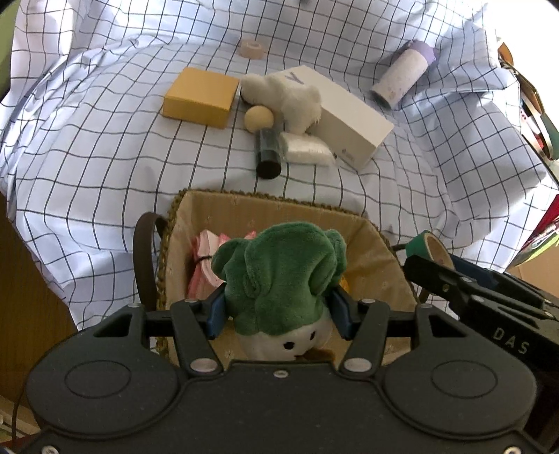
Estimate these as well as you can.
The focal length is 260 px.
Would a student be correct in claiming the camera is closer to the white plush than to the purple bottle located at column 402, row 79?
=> yes
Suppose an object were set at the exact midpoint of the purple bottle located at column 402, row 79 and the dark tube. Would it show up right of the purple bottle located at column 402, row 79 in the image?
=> no
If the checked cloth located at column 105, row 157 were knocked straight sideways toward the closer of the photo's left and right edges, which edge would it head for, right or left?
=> left
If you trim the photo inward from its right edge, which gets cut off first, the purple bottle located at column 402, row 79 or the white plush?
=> the purple bottle
